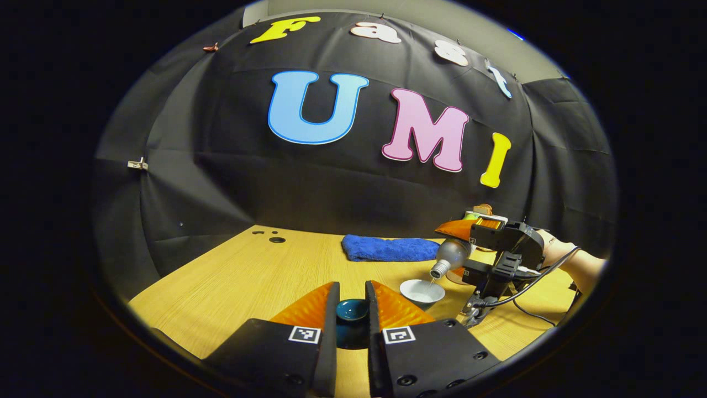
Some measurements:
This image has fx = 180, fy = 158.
Please compare the wooden table at column 232, row 276 and the folded blue towel at column 389, row 249 and say which is nearer to the camera. -> Pretty sure it's the wooden table.
Give me the depth of point column 427, row 141. No need to be exact. -> Roughly 58 centimeters from the viewpoint.
Estimate the distance from the camera to the dark teal teacup lid at column 352, row 310. No need to be exact. -> Close to 10 centimeters.
Which object lies further away from the lens, the tilted bottle at column 452, row 255 or point column 482, row 171? -> Point column 482, row 171 is more distant.
Determine the additional camera distance of point column 457, row 184 over point column 373, row 73. No need to be exact. -> By about 17 centimeters.
